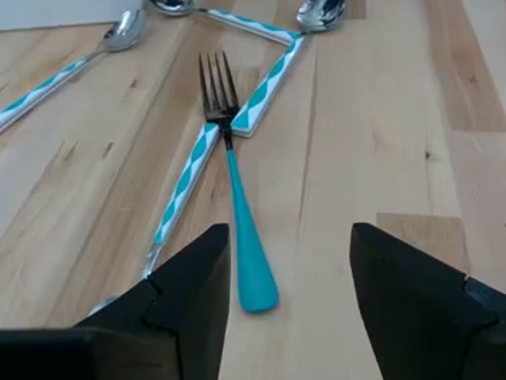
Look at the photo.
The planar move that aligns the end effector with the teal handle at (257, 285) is 0.8 centimeters left and 7.5 centimeters down.
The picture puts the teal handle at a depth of 21.9 centimeters.
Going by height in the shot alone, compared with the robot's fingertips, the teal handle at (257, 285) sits lower.
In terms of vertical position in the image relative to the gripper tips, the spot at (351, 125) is further up.
